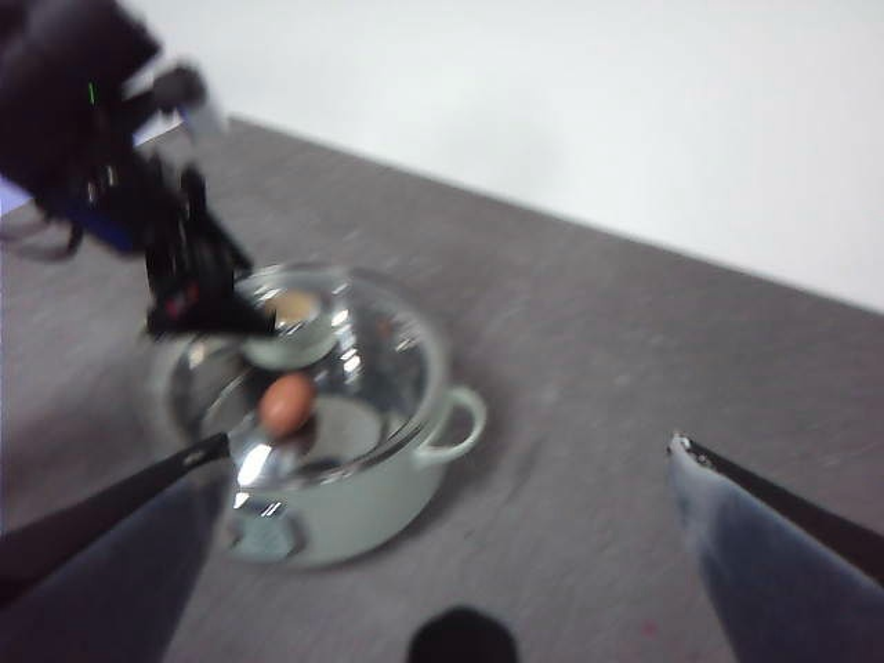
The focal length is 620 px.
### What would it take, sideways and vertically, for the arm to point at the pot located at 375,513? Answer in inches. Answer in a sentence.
To face the pot located at 375,513 head-on, the hand should translate 2 in to the left and 9 in down.

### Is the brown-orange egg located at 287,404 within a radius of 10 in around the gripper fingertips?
no

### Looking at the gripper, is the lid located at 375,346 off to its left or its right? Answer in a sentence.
Measured against the claw, the lid located at 375,346 lies left.

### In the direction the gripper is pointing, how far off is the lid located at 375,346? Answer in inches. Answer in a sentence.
Counting only the direction the gripper points, the lid located at 375,346 is ahead of the jaw tips by 16 in.

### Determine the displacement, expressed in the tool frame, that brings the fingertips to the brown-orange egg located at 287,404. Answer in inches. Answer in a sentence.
Using the gripper's own axes, the move from the fingertips to the brown-orange egg located at 287,404 is 6 in to the left, 7 in down and 14 in forward.

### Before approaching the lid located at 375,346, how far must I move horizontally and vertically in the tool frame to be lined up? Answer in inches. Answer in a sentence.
The sideways and vertical offset from the gripper's axis to the lid located at 375,346 is 3 in to the left and 6 in down.

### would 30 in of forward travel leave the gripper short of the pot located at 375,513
no

